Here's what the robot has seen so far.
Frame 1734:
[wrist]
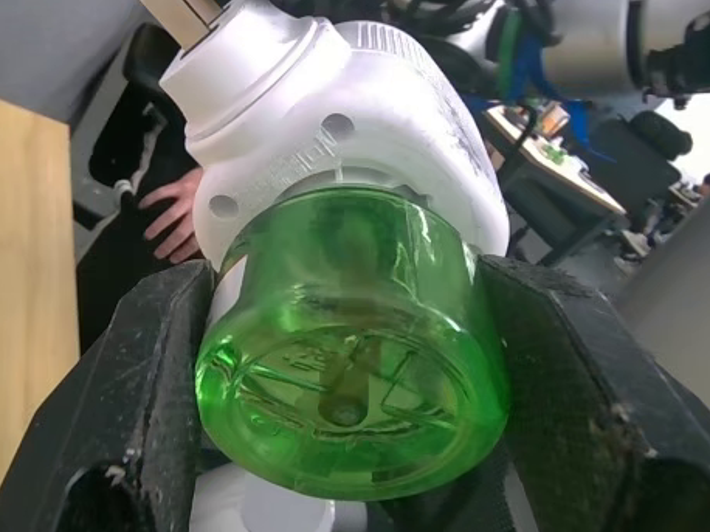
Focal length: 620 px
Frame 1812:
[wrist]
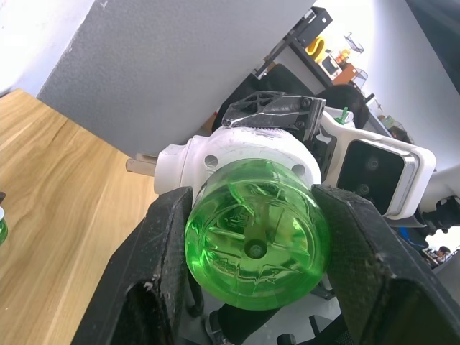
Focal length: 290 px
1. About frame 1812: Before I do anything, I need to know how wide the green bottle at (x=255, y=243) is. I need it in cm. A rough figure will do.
4 centimetres.
